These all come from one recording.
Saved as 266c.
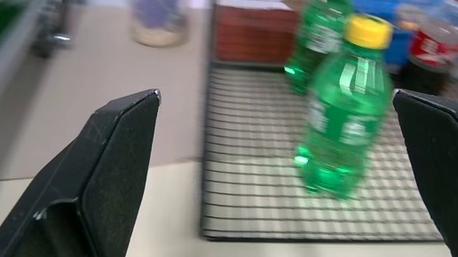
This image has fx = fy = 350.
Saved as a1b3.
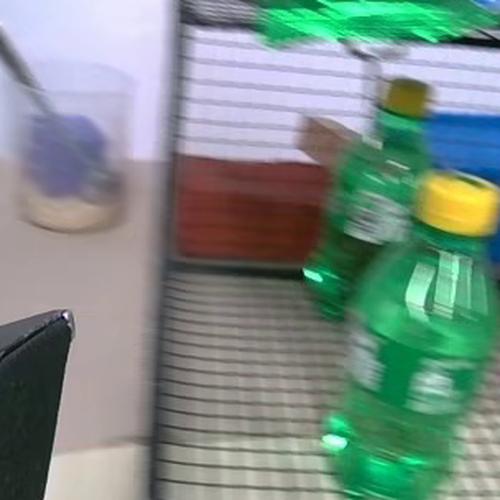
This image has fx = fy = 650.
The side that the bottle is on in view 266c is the right.
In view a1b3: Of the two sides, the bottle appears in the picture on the right.
